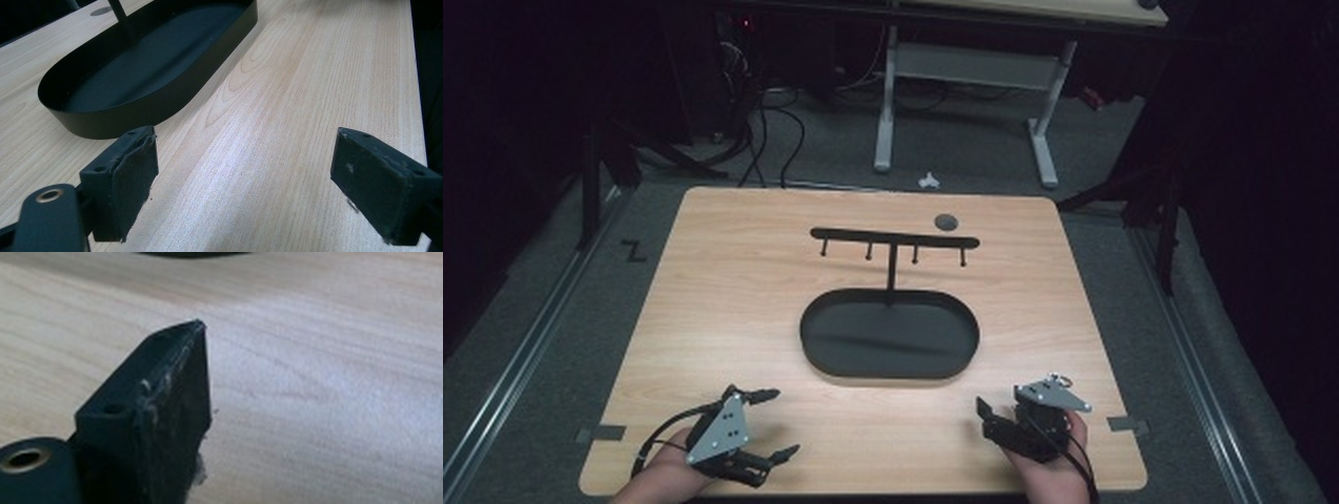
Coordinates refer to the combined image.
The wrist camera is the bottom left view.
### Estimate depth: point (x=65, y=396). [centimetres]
Roughly 15 centimetres from the viewpoint.

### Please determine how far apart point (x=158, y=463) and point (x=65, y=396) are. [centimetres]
It comes to 8 centimetres.

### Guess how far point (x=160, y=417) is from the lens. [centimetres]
8 centimetres or so.

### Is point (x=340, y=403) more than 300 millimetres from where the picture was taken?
no

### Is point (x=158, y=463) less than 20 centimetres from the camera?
yes

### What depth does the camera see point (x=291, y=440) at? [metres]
0.13 metres or so.

